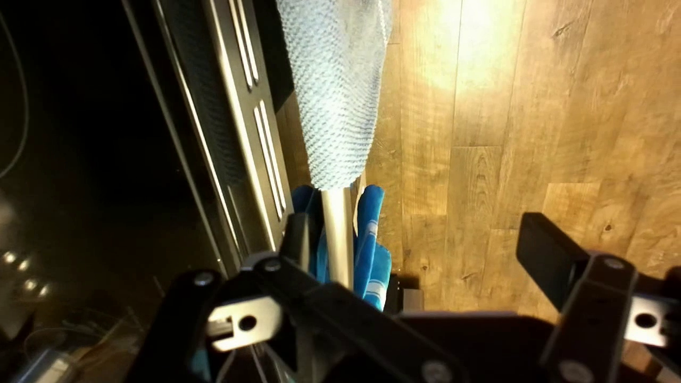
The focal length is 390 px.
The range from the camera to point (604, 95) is 1.067 m.
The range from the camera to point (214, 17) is 0.230 m.
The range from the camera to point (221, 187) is 0.240 m.
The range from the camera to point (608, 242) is 1.341 m.
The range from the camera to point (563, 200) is 1.270 m.
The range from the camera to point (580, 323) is 0.083 m.
